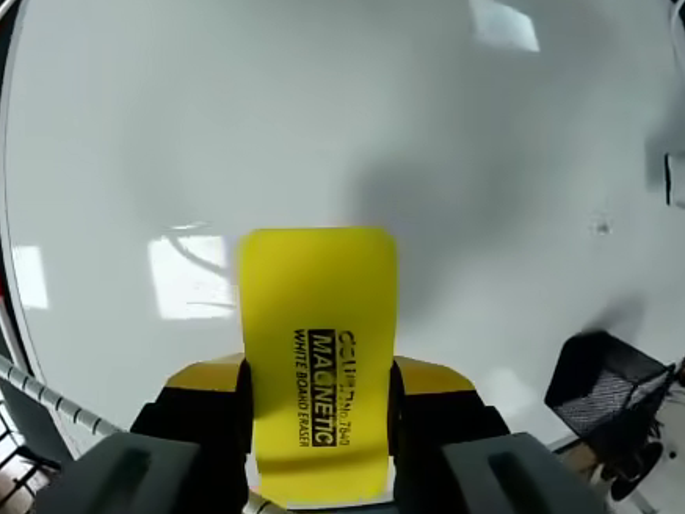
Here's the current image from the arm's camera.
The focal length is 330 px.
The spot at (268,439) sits 9.8 cm from the camera.
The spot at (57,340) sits 21.4 cm from the camera.
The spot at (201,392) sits 7.9 cm from the camera.
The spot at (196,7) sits 17.3 cm from the camera.
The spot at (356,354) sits 9.8 cm from the camera.
